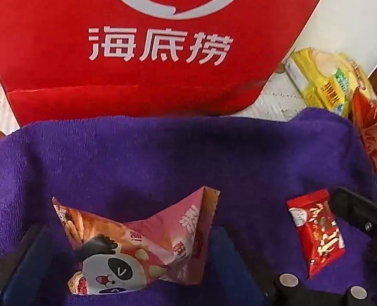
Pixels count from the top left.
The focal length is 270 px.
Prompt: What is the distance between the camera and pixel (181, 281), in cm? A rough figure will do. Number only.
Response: 16

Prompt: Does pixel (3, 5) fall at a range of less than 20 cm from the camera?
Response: Yes.

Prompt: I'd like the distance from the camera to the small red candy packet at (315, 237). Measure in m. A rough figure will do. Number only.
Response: 0.21

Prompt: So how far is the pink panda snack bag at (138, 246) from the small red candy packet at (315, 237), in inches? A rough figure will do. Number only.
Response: 7

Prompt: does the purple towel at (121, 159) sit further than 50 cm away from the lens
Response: No.

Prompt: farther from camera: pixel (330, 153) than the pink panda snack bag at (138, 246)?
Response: Yes.

